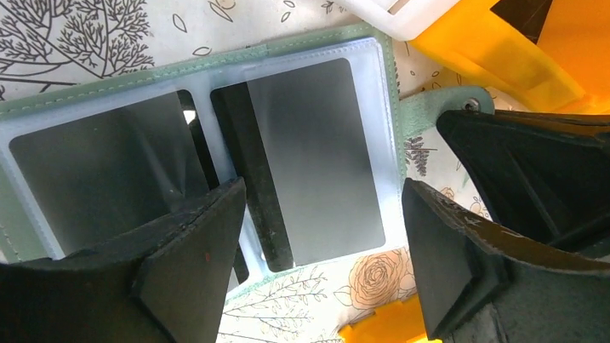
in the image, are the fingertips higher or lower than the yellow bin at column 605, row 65 Lower
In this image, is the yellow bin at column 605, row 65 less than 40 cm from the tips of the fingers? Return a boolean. True
